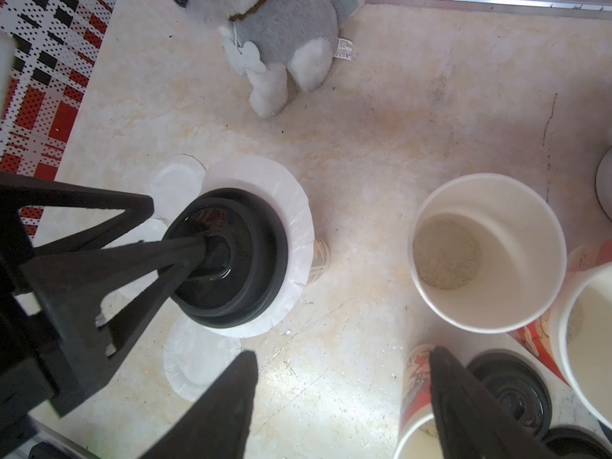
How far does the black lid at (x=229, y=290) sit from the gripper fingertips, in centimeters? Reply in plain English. The distance from the fingertips to the black lid at (x=229, y=290) is 9.8 centimeters.
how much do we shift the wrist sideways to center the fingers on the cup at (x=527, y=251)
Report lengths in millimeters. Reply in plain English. Lining my fingers up with the cup at (x=527, y=251) takes a sideways move of 126 millimeters right.
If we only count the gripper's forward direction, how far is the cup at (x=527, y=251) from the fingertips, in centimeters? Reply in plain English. The forward offset of the cup at (x=527, y=251) from the gripper's fingertips along the tool axis is 8.7 centimeters.
